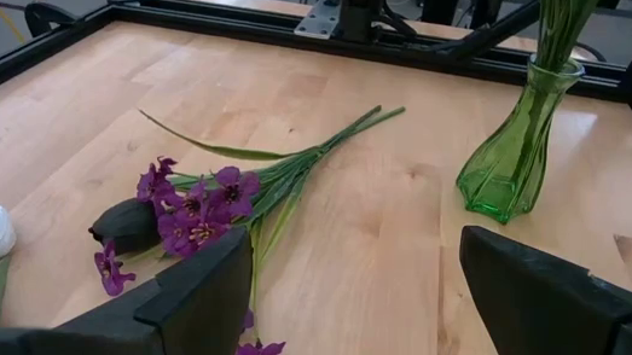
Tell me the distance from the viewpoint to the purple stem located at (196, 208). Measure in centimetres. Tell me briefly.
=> About 23.9 centimeters from the camera.
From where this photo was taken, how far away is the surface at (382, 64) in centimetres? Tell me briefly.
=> 53.1 centimeters.
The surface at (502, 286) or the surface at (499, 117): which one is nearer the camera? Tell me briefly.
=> the surface at (502, 286)
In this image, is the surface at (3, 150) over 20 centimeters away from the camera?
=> Yep
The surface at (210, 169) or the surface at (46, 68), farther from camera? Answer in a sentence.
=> The surface at (46, 68) is further away.
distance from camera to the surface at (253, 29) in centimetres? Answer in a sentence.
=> I'd estimate 55.4 centimeters.
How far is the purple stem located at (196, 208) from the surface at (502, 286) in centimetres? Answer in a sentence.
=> That's roughly 19.2 centimeters.
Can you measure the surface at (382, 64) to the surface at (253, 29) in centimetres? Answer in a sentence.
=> I'd say 18.9 centimeters.
